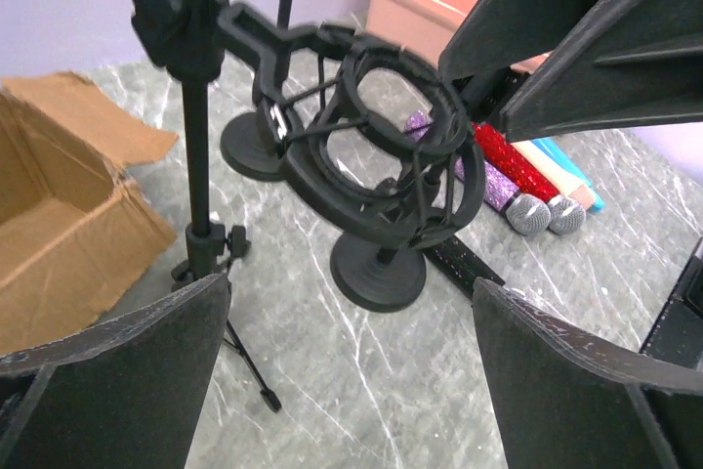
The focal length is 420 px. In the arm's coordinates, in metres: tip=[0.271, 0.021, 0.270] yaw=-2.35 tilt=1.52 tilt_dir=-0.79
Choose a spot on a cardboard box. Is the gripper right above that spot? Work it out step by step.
Cardboard box: pixel (24, 234)
Where the gripper would land: (284, 435)
Error right in the image ≈ -0.259 m
Error up in the image ≈ 0.151 m
Image right, in the arm's axes = (cos(yaw), sin(yaw)) = (cos(-2.35), sin(-2.35)) = (-0.703, -0.711)
Image up, in the arm's axes = (-sin(yaw), cos(yaw)) = (0.711, -0.703)
Move = error right × image right + error up × image up = -0.259 × (-0.703, -0.711) + 0.151 × (0.711, -0.703) = (0.289, 0.078) m
New position = tip + move = (0.271, 0.021) + (0.289, 0.078) = (0.560, 0.099) m
Distance to move = √(0.289² + 0.078²) = 0.299 m
Lined up (within 0.02 m)? 0.299 ≥ 0.02, so no
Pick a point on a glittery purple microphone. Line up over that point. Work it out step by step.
Glittery purple microphone: pixel (524, 210)
Where the gripper would land: (284, 435)
Error right in the image ≈ 0.269 m
Error up in the image ≈ 0.277 m
Image right, in the arm's axes = (cos(yaw), sin(yaw)) = (cos(-2.35), sin(-2.35)) = (-0.703, -0.711)
Image up, in the arm's axes = (-sin(yaw), cos(yaw)) = (0.711, -0.703)
Move = error right × image right + error up × image up = 0.269 × (-0.703, -0.711) + 0.277 × (0.711, -0.703) = (0.008, -0.386) m
New position = tip + move = (0.271, 0.021) + (0.008, -0.386) = (0.279, -0.365) m
Distance to move = √(0.008² + (-0.386)²) = 0.386 m
Lined up before moving (within 0.02 m)? 0.386 ≥ 0.02, so no
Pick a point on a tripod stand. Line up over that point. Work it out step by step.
Tripod stand: pixel (174, 26)
Where the gripper would land: (284, 435)
Error right in the image ≈ -0.071 m
Error up in the image ≈ 0.062 m
Image right, in the arm's axes = (cos(yaw), sin(yaw)) = (cos(-2.35), sin(-2.35)) = (-0.703, -0.711)
Image up, in the arm's axes = (-sin(yaw), cos(yaw)) = (0.711, -0.703)
Move = error right × image right + error up × image up = -0.071 × (-0.703, -0.711) + 0.062 × (0.711, -0.703) = (0.094, 0.007) m
New position = tip + move = (0.271, 0.021) + (0.094, 0.007) = (0.365, 0.028) m
Distance to move = √(0.094² + 0.007²) = 0.094 m
Lined up before moving (within 0.02 m)? 0.094 ≥ 0.02, so no
